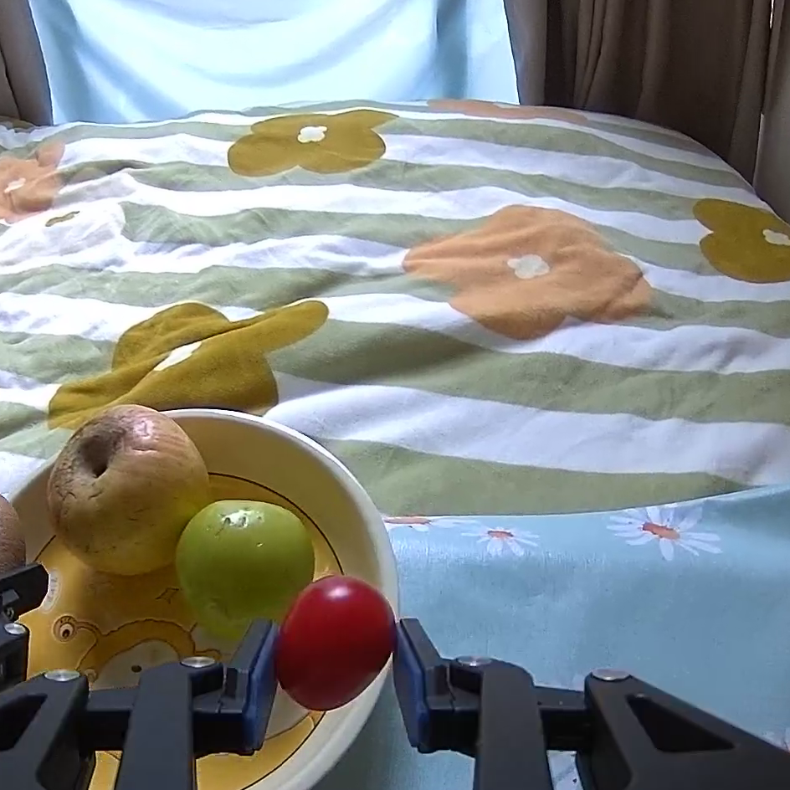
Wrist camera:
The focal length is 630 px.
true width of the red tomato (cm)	2.4
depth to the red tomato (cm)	12.8
